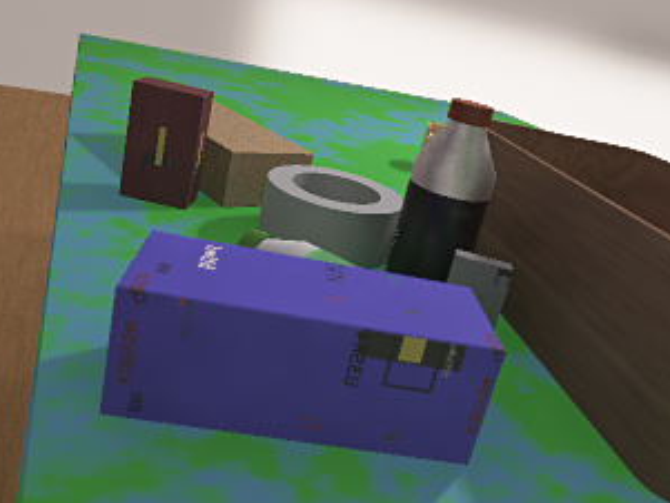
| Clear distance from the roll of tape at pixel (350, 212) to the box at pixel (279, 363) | 14.1 cm |
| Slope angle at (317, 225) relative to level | 90 deg |
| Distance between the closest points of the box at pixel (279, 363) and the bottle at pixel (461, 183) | 8.6 cm |
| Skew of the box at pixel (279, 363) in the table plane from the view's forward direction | 82 deg |
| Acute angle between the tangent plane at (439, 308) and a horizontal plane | 0 deg |
